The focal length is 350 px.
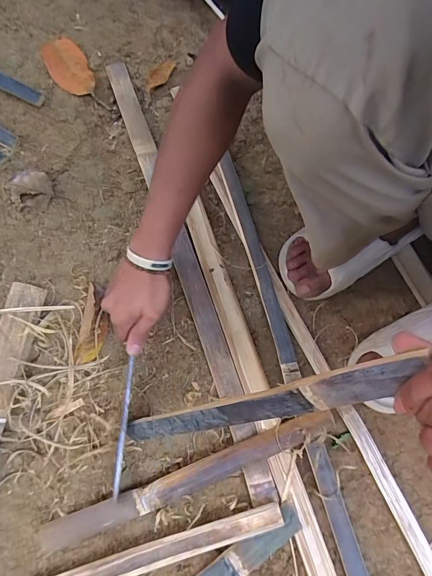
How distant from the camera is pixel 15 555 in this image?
0.439 metres

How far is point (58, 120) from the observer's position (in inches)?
23.51

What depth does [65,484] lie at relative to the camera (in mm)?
461

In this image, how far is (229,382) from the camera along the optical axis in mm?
488

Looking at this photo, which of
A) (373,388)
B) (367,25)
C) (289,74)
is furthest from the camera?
(373,388)

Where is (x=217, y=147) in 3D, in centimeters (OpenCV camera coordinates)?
(0.2, -15.8, 39.5)

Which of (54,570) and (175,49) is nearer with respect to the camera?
(54,570)

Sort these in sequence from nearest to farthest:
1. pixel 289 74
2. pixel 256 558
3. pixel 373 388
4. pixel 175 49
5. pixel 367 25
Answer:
1. pixel 367 25
2. pixel 289 74
3. pixel 373 388
4. pixel 256 558
5. pixel 175 49

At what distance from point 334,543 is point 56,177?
676 millimetres

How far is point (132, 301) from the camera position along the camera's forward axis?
0.441 metres

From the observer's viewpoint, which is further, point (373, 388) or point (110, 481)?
point (110, 481)

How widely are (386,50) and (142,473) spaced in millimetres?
502

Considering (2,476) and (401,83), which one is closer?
(401,83)

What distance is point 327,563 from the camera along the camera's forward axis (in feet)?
1.432

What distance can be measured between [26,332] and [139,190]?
274 millimetres

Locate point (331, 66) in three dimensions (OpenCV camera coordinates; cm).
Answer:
(5.5, -10.5, 16.6)

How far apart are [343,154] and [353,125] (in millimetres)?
21

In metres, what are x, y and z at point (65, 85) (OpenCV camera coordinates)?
(-0.262, -0.353, 0.612)

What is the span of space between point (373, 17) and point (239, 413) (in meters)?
0.284

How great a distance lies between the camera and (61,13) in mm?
638

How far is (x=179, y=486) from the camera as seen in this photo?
0.448 m

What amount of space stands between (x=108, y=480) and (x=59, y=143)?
0.526 metres

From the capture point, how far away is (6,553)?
43.9 centimetres
